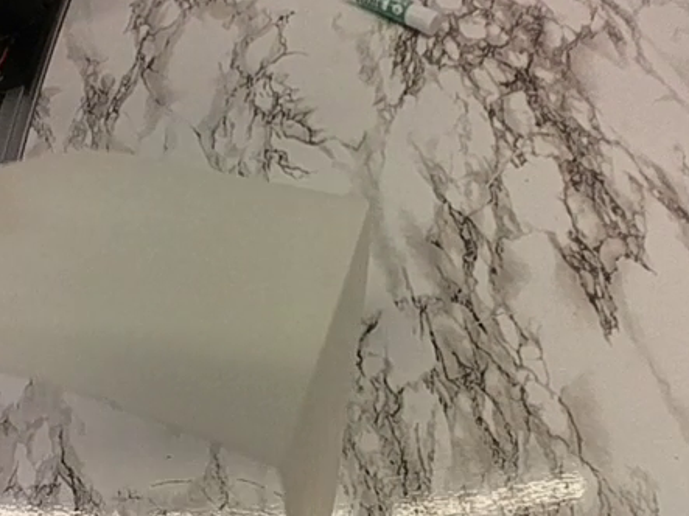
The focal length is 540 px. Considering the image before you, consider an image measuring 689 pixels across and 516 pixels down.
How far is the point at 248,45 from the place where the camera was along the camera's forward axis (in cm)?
39.7

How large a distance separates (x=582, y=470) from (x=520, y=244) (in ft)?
0.433

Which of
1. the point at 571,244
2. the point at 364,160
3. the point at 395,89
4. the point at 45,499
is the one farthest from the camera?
the point at 395,89

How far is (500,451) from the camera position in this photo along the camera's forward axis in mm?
254

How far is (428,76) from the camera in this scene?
0.370 metres

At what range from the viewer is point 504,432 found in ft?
0.848

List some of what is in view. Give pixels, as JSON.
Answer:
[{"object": "letter", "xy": [143, 299]}]

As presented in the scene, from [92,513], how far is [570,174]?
0.352 meters

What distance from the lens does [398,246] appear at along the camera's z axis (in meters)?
0.309

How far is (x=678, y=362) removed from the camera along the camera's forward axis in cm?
26.8

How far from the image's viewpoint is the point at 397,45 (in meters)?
0.387

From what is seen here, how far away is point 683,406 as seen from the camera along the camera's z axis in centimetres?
25.7

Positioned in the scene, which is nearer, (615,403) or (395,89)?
(615,403)

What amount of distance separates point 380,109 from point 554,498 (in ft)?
0.863

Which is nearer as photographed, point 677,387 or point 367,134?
point 677,387

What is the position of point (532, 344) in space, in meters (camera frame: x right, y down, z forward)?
(0.103, 0.045, 0.279)

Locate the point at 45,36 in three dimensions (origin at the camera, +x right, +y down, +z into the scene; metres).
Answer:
(-0.281, -0.221, 0.433)

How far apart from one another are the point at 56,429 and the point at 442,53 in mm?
366
